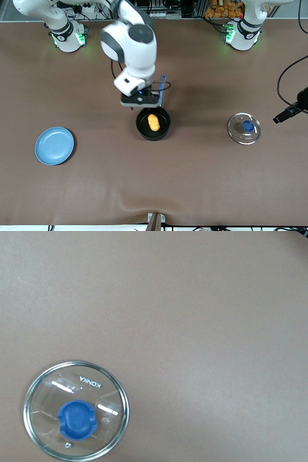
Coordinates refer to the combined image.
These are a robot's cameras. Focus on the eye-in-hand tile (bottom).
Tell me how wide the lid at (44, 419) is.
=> Best guess: 0.172 meters.
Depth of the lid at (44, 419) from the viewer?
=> Approximately 0.468 meters.
